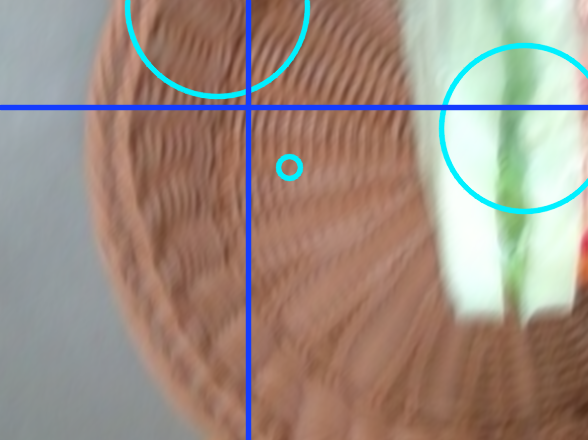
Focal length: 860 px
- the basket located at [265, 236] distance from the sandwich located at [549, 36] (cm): 21.3
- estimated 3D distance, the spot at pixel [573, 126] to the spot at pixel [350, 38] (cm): 21.6
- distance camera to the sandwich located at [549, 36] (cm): 13.0
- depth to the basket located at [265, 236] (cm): 33.4
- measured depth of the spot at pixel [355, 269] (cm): 33.4
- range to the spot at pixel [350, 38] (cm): 34.3
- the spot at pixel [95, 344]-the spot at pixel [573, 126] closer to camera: spot at pixel [573, 126]
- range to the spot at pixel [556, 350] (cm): 33.0
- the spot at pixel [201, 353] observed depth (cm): 29.1
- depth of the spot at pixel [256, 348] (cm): 31.7
